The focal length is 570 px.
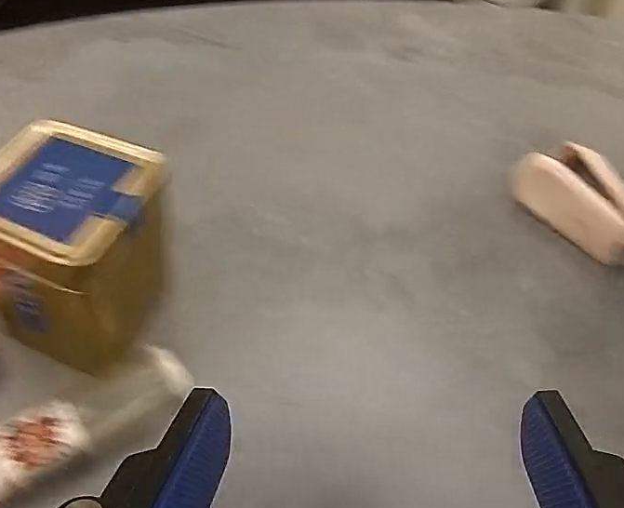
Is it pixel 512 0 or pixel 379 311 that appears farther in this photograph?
pixel 512 0

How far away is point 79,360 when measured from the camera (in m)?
0.161

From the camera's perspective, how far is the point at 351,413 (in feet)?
0.547

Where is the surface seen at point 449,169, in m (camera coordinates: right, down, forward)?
(0.064, -0.039, 0.259)

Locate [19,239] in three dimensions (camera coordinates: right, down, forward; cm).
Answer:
(-7.5, -0.4, 13.3)

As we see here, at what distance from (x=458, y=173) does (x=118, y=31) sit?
0.213m

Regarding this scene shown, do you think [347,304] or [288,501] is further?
[347,304]

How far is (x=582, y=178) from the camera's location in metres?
0.236

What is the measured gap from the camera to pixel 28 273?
140mm

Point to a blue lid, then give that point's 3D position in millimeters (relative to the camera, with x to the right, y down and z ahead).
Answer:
[66,244], at (-61, -2, 133)

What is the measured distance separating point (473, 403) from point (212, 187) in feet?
0.425

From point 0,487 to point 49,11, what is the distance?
1.355 m

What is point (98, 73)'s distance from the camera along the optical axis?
0.275m

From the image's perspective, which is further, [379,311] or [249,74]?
[249,74]

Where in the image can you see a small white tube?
(43, 448)

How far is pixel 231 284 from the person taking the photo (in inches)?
7.66

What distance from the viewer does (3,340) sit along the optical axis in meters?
0.164

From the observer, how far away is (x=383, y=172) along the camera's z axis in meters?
0.249

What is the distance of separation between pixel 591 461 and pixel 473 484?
0.080 meters
